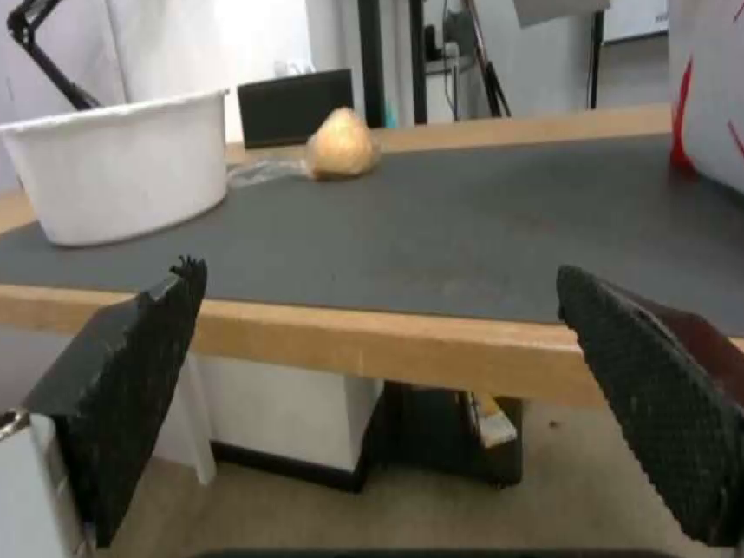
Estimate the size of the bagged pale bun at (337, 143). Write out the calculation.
True size ≈ 8.0 cm
Edges: (308, 143), (374, 143)
Apparent size = 374 - 308 = 66 px
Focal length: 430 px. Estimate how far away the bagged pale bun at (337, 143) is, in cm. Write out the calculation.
Depth = focal length · true size / apparent size = 430 · 8.0 / 66 = 52.1 cm
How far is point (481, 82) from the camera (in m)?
2.70
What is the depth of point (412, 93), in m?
1.53
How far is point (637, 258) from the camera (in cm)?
26.0
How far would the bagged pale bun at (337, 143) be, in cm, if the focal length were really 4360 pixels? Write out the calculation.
Depth = focal length · true size / apparent size = 4360 · 8.0 / 66 = 528.5 cm
